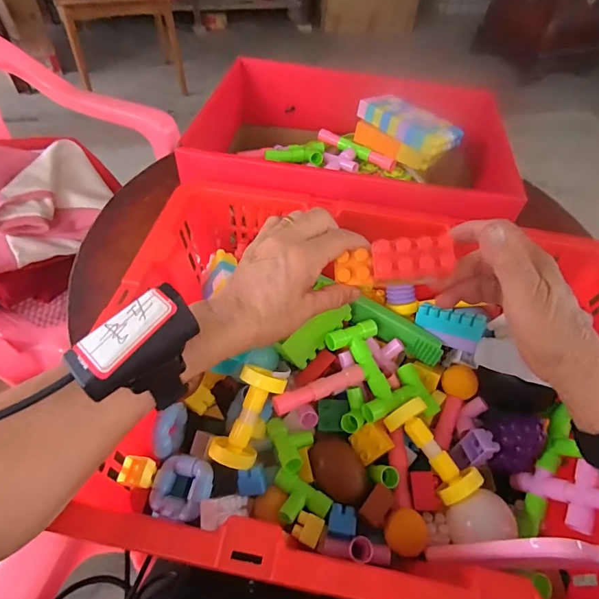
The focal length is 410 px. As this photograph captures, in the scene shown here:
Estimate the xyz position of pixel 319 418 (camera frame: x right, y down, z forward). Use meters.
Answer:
(0.020, 0.122, 0.413)

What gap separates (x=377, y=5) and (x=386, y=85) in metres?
1.898

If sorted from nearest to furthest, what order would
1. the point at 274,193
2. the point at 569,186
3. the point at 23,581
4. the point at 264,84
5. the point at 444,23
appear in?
the point at 23,581 → the point at 274,193 → the point at 264,84 → the point at 569,186 → the point at 444,23

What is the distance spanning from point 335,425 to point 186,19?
93.57 inches

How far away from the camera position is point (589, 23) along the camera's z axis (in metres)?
1.879

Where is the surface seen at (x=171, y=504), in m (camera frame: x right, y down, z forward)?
(-0.114, 0.182, 0.358)

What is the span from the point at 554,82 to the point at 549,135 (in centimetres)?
61.4

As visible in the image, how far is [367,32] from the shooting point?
85.39 inches

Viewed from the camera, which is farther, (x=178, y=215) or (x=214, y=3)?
(x=214, y=3)

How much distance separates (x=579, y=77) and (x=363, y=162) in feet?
7.143

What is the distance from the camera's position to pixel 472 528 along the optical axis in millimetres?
348

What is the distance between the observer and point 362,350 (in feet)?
1.393

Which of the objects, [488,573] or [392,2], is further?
[392,2]

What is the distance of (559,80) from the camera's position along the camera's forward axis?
2.076m

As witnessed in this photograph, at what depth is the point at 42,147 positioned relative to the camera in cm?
70.7

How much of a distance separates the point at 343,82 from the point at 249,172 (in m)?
0.272

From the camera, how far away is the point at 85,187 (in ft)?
2.317

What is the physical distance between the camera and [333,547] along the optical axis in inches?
13.72

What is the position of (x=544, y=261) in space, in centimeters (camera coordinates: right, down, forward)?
(16.4, -2.6, 27.2)

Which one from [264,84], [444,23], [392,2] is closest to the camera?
[264,84]

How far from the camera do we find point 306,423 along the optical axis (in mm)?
411

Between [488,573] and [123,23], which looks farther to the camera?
[123,23]

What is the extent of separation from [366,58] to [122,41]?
1.259 metres
